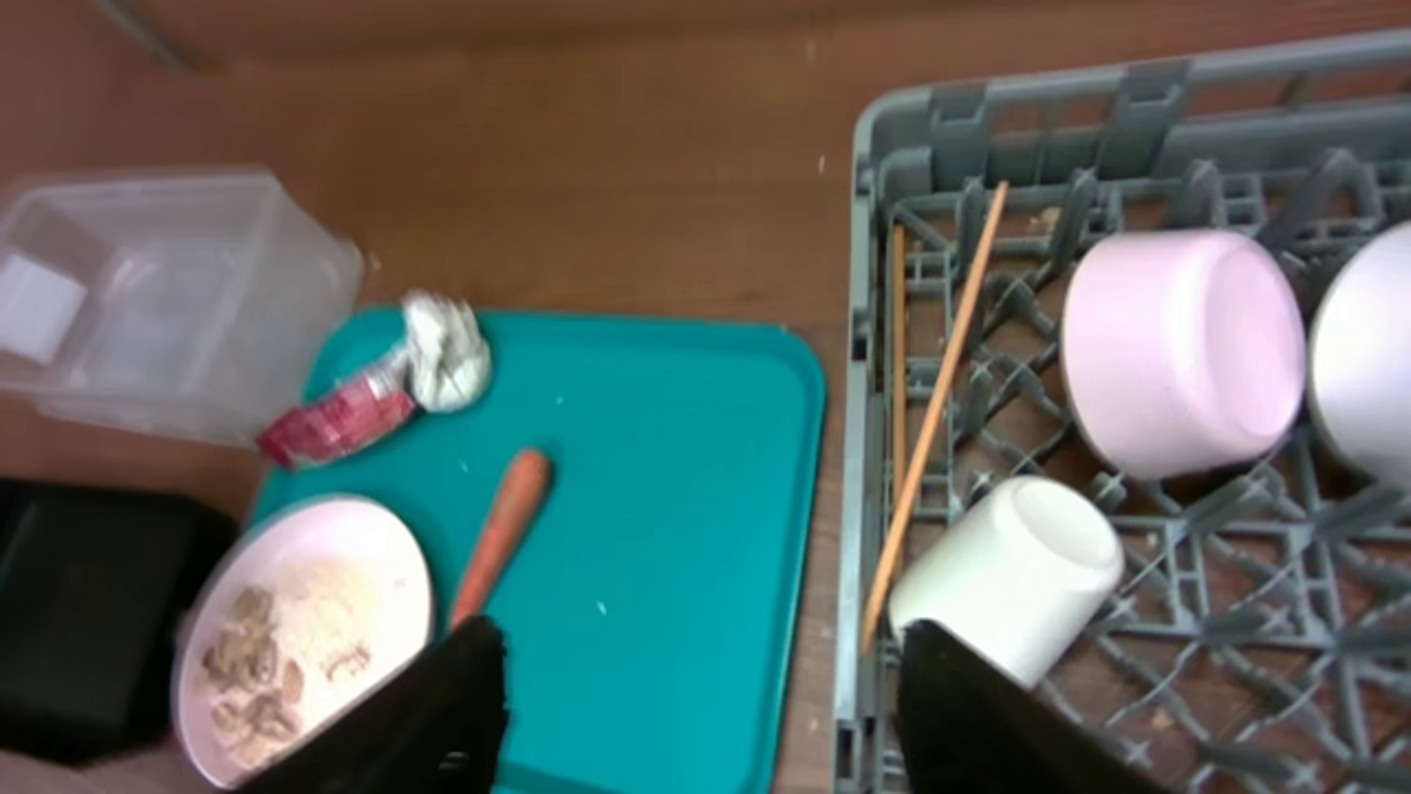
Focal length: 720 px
Question: Determine whether the pink bowl @ (x=1180, y=356) is wider than 24cm. (Y/N)
Answer: N.

Question: camera to the white bowl @ (x=1368, y=356) distance pls
Measure in centimetres.
Answer: The estimated depth of the white bowl @ (x=1368, y=356) from the camera is 29.0cm.

Question: At what distance from the camera does the pink bowl @ (x=1180, y=356) appear, in centimetres?
Answer: Along the camera's viewing axis, the pink bowl @ (x=1180, y=356) is 29.4cm out.

